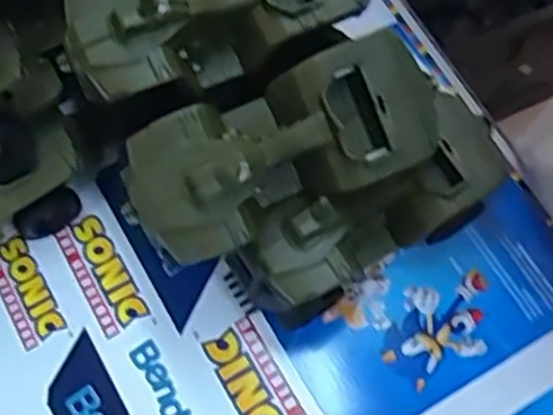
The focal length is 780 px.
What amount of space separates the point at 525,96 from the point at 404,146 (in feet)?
2.975

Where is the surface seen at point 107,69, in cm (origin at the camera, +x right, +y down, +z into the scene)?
(-9.4, -7.7, 43.5)

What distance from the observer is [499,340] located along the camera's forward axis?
516 mm

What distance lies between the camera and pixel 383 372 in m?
0.508

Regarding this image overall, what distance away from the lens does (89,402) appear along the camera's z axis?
498 mm

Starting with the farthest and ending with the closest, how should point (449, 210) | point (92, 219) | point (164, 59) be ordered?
1. point (92, 219)
2. point (449, 210)
3. point (164, 59)

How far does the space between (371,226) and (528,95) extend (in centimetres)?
85.9

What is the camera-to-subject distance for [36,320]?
20.34 inches

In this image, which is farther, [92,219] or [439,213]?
[92,219]

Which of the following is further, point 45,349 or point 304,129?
point 45,349

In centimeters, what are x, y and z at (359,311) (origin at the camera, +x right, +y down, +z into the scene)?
(5.6, 7.0, 52.4)

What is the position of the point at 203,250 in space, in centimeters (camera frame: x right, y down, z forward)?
(-3.9, 2.3, 42.2)

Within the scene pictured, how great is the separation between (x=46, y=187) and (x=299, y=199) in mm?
157

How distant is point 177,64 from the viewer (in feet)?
1.440

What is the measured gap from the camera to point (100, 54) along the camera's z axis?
1.438 feet

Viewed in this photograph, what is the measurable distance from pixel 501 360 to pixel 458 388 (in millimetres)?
35

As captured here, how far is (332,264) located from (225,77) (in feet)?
0.446

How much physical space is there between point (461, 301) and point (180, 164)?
8.85 inches

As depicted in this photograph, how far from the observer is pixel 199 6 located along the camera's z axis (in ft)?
1.481

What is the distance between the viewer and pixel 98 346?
512 mm

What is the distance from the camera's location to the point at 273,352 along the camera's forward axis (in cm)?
51.3

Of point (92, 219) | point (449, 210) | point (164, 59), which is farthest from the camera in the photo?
point (92, 219)

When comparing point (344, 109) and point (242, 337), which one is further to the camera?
point (242, 337)
